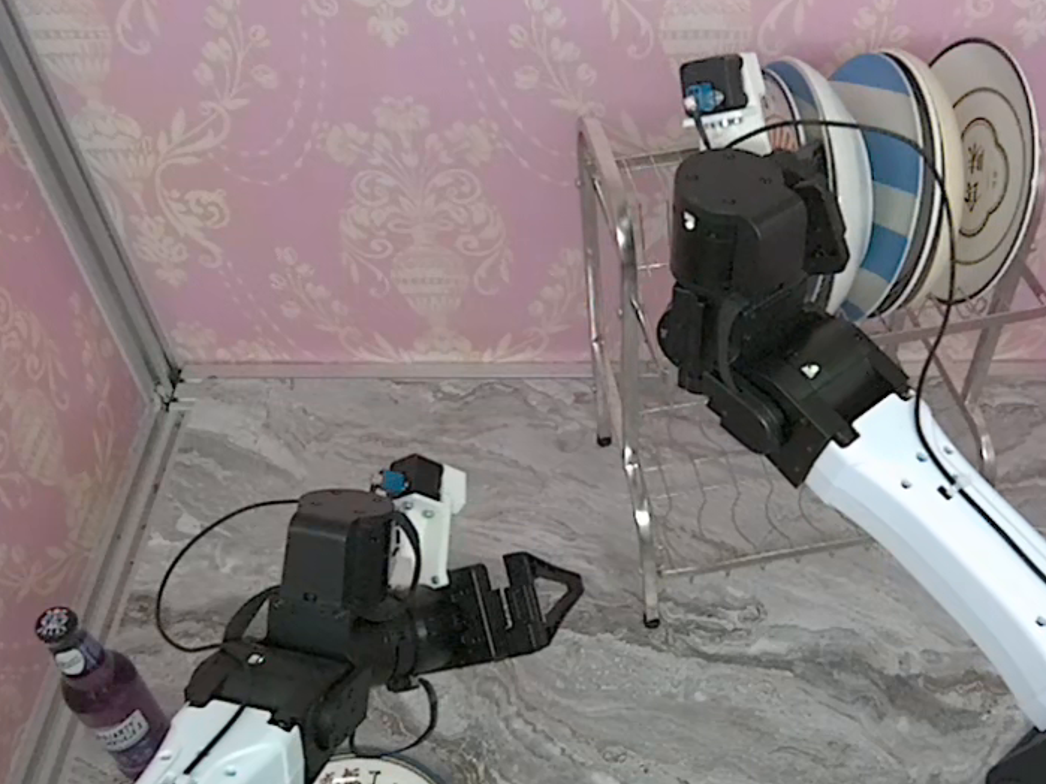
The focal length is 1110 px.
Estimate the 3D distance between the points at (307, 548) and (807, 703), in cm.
51.0
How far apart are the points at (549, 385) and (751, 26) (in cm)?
44.2
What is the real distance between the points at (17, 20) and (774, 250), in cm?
76.8
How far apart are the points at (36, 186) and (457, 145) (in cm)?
39.5
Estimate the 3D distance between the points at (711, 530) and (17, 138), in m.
0.734
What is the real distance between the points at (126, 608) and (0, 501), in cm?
14.7
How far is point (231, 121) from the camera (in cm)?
103.5
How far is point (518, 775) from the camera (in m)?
0.940
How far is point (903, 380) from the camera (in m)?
0.596
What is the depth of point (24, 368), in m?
1.020
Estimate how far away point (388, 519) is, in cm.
66.4
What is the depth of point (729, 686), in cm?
99.0
